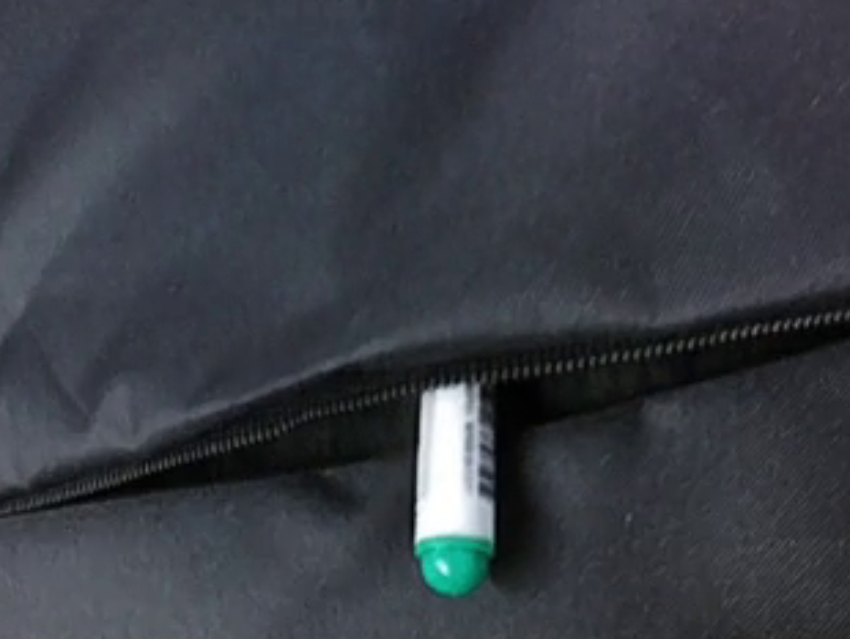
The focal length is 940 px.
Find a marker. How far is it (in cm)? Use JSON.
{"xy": [453, 445], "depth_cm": 13.9}
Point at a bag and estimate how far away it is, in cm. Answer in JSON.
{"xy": [626, 31], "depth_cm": 15.9}
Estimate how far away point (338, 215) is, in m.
0.158
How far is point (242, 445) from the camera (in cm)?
16.2
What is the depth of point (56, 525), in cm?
15.9
